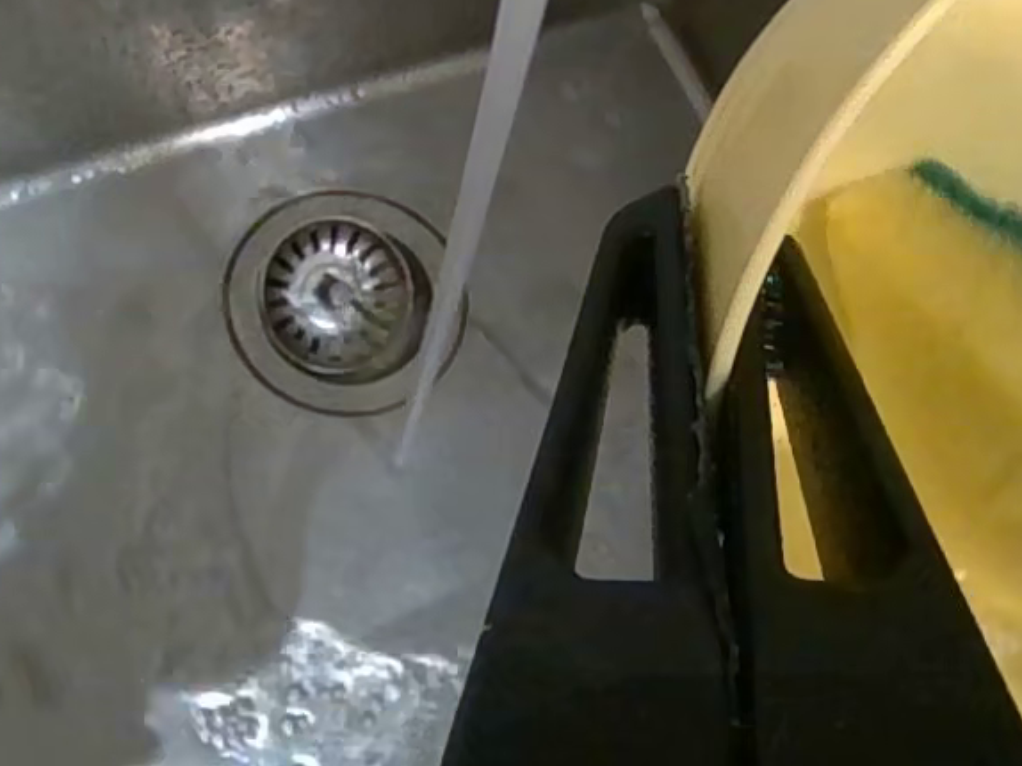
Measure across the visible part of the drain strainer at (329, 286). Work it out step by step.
Actual size ≈ 11.1 cm
Edges: (302, 405), (352, 193)
Apparent size = √((352 − 302)² + (405 − 193)²) = 218 px
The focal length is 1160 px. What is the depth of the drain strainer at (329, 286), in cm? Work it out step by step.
Depth = focal length × actual size / apparent size = 1160 × 11.1 / 218 = 59.1 cm
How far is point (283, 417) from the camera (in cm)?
54.9
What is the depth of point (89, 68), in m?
0.49
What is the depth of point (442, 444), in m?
0.57
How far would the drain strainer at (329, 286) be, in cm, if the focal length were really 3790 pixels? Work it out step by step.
Depth = focal length × actual size / apparent size = 3790 × 11.1 / 218 = 193.0 cm
